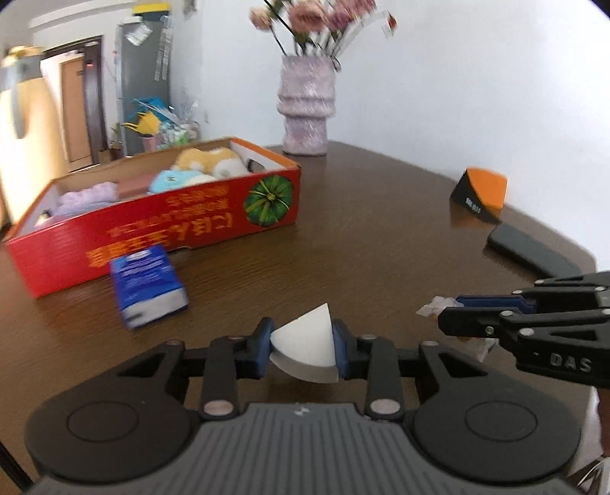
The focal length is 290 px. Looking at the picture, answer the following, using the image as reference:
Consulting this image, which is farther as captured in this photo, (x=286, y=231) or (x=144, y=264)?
(x=286, y=231)

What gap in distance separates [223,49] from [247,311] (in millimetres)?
1676

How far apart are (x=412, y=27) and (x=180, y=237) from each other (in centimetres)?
69.9

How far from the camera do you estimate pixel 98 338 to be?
0.174 meters

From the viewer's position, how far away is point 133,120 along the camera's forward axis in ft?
7.242

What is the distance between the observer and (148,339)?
0.183 meters

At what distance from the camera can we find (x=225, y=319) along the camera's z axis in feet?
0.682

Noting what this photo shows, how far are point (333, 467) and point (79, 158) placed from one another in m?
5.169

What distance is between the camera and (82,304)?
201 millimetres

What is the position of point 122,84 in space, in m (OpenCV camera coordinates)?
(-1.808, -1.700, 2.042)

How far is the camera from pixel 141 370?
7.2cm

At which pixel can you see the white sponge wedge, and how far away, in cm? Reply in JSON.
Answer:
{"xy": [305, 352], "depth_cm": 12.5}

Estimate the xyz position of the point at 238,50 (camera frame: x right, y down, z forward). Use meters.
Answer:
(-0.341, -1.059, 1.175)

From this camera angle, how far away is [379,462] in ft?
0.134

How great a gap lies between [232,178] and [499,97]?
0.554 meters

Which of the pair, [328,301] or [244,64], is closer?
[328,301]

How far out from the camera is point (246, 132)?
52.75 inches

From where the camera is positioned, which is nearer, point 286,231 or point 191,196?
point 191,196
